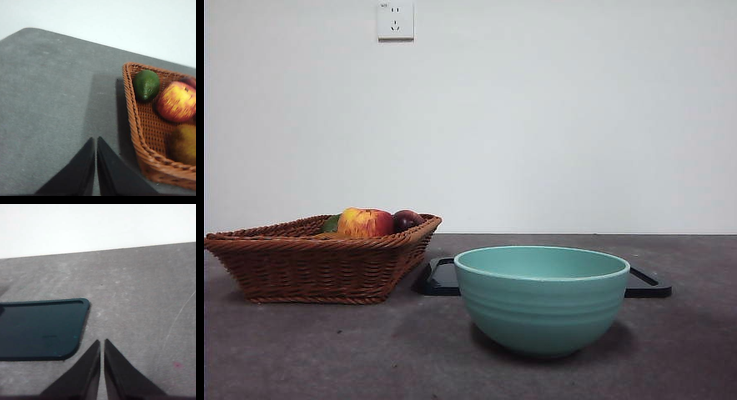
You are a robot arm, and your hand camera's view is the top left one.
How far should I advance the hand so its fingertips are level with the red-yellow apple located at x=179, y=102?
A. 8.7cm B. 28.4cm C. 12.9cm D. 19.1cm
D.
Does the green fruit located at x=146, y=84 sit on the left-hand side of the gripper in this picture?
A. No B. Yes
A.
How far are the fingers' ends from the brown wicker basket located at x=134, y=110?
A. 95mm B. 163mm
B.
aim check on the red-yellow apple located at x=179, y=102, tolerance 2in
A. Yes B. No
B.
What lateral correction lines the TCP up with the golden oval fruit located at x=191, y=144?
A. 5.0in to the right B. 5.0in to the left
A.
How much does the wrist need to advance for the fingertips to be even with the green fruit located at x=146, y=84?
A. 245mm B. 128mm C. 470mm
A.
